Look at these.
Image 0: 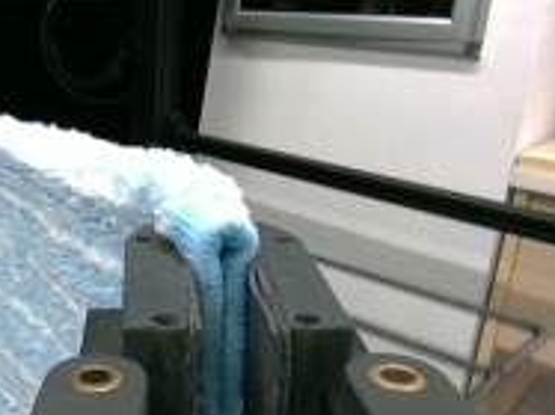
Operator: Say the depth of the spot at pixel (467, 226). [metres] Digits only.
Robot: 1.44
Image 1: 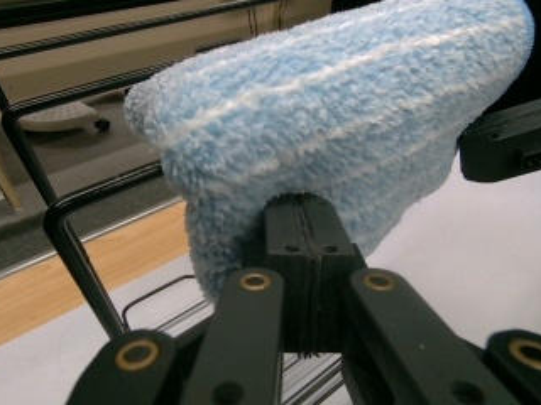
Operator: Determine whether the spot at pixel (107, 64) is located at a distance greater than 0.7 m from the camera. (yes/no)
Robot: yes
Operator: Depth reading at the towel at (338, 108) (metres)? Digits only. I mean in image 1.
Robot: 0.11
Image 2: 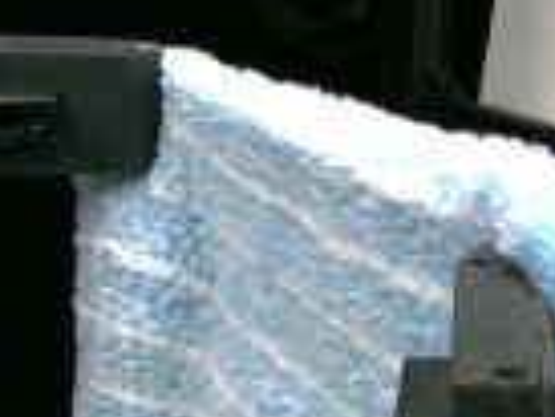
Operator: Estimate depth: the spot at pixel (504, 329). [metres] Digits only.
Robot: 0.08
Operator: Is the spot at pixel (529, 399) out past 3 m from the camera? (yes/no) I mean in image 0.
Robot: no
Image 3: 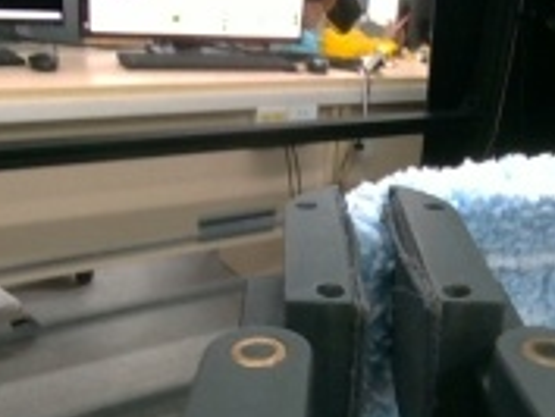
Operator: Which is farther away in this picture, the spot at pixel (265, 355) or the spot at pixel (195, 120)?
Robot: spot at pixel (195, 120)
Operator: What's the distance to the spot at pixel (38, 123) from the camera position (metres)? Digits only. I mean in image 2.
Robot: 0.18
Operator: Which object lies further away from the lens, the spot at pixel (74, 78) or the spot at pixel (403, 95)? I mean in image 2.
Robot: spot at pixel (403, 95)
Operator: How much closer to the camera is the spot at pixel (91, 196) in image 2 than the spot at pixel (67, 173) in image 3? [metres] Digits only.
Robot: 1.24
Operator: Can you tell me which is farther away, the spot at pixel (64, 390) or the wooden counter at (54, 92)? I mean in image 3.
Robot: spot at pixel (64, 390)
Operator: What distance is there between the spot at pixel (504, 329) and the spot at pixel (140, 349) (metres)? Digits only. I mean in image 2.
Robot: 0.12
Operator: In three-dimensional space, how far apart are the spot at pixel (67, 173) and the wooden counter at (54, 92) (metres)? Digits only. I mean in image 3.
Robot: 0.19
